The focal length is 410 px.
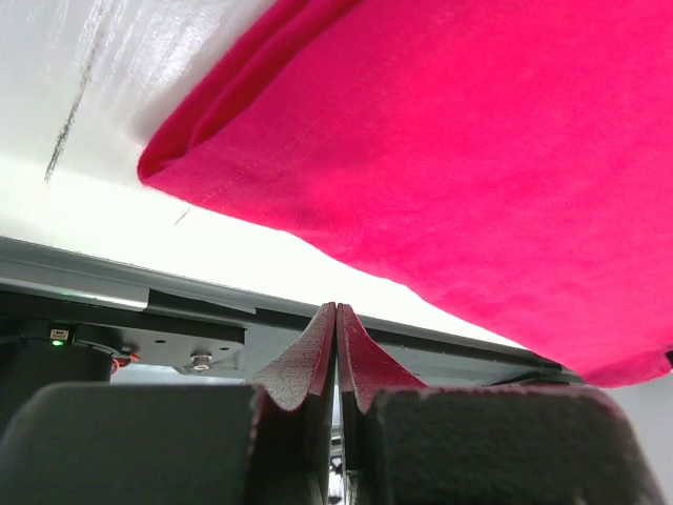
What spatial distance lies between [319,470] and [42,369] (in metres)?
0.175

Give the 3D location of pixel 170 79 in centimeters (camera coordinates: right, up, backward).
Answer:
(-3.7, 3.9, -8.9)

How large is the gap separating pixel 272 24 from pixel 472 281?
0.164 m

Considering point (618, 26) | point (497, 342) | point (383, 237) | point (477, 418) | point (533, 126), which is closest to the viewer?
point (477, 418)

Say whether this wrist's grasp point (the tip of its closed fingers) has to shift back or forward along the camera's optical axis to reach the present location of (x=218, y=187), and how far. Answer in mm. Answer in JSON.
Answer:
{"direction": "back", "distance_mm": 29}

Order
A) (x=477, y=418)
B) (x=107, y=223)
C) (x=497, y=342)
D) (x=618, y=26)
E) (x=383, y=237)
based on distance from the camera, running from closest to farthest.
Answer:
(x=477, y=418), (x=618, y=26), (x=107, y=223), (x=383, y=237), (x=497, y=342)

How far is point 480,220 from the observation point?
6.38 inches

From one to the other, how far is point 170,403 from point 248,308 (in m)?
0.197

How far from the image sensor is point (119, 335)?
0.216 metres

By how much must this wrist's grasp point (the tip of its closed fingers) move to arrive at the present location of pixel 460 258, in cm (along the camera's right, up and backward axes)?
(5.7, 1.8, -3.8)

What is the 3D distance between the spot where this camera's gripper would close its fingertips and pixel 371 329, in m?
0.136

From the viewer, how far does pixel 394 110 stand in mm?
105

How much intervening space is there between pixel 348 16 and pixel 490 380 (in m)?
0.458

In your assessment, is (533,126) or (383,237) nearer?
(533,126)

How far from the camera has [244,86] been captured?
94mm

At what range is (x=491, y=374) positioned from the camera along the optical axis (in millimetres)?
435

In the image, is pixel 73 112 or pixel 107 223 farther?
pixel 107 223

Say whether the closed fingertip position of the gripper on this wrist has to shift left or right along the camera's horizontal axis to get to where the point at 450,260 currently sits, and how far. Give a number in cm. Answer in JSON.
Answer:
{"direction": "right", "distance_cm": 5.2}

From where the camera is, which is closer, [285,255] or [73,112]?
[73,112]

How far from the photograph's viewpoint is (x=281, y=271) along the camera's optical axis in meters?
0.187

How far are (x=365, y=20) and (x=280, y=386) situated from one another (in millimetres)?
73

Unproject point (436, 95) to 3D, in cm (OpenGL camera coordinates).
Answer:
(2.4, 4.1, -10.2)

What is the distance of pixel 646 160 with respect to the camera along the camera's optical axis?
133mm

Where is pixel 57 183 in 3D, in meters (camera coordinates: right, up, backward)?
(-0.081, 0.022, -0.118)

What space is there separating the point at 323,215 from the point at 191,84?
2.42 inches

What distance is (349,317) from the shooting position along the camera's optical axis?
121 millimetres

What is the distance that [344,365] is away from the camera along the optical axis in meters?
0.087
